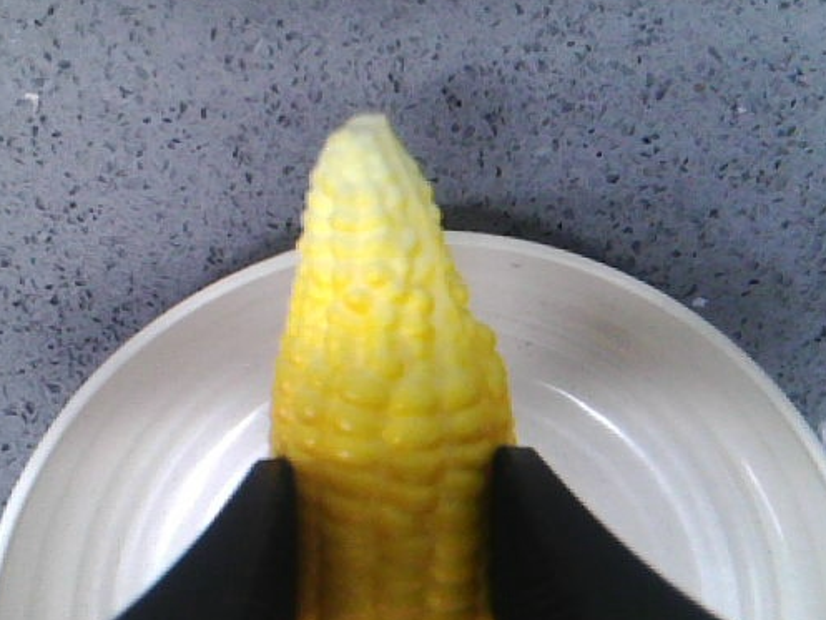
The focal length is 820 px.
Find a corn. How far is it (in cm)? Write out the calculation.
Location: (393, 411)
Endpoints: (273, 428), (512, 424)
Size in pixels = sqrt((512 - 273)**2 + (428 - 424)**2) = 239 px
Physical size ~ 3.4 cm
Distance = focal length * physical size / size in pixels = 820 * 3.4 / 239 = 11.7 cm
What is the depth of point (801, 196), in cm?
20.4
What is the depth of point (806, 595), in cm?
18.7
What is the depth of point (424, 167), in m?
0.201
